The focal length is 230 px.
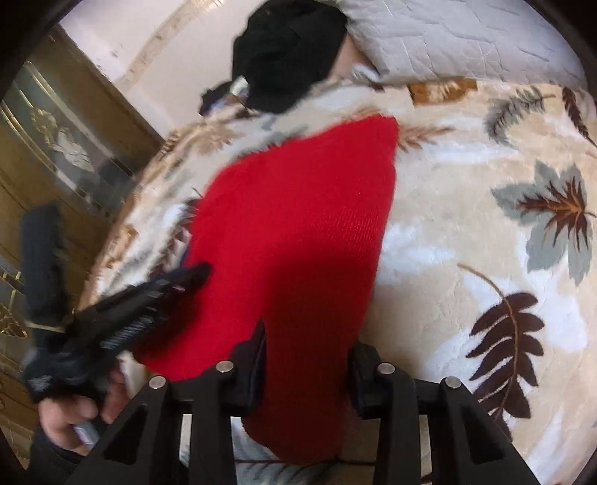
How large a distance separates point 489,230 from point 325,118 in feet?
0.964

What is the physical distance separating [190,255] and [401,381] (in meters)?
0.191

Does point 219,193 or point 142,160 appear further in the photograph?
point 142,160

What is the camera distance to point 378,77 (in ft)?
0.913

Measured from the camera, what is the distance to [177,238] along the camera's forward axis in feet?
0.956

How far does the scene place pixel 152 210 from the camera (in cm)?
42.1

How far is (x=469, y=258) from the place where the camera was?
5.01 inches

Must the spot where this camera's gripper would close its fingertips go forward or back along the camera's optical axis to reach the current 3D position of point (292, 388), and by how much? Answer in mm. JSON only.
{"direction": "back", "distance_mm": 38}

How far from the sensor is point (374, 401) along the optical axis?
0.066m

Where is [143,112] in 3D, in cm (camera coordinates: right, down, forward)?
(-86.1, -81.4, 81.9)

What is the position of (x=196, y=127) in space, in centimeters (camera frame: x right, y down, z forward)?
(-34.5, -44.0, 59.1)

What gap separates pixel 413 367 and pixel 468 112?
0.316m

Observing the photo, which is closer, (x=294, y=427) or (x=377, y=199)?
(x=294, y=427)

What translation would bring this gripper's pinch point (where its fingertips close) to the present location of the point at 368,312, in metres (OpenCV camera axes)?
(0.041, -0.005, 0.012)

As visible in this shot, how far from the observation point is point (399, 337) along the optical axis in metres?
0.124

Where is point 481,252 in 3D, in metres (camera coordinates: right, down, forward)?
(0.125, -0.008, 0.125)

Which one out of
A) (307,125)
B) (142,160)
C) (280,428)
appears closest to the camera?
(280,428)

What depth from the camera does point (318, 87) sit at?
1.307 ft

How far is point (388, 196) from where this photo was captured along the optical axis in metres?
0.133

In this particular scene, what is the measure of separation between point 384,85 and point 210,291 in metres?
0.401

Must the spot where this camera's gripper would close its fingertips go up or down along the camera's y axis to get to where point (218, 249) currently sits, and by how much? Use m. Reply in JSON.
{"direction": "up", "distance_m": 0.047}

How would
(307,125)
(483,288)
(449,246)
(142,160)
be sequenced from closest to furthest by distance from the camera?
(483,288), (449,246), (307,125), (142,160)

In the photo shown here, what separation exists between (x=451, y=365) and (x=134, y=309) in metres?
0.174

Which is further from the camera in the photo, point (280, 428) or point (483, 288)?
point (483, 288)

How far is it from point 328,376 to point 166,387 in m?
0.068

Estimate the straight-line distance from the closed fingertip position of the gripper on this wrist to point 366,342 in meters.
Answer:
0.040

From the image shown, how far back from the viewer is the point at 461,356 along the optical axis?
0.101 meters
